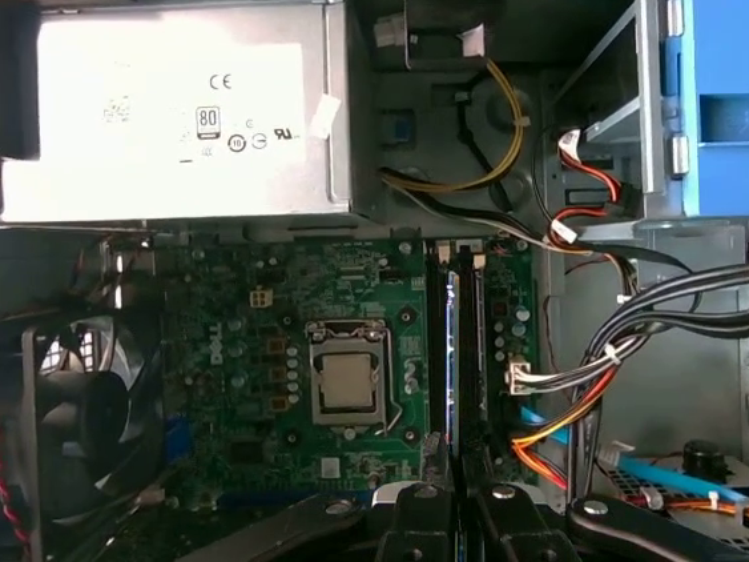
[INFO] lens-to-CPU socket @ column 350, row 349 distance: 330 millimetres
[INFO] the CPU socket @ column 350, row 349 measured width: 48 millimetres
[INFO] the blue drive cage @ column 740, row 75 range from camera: 176 millimetres
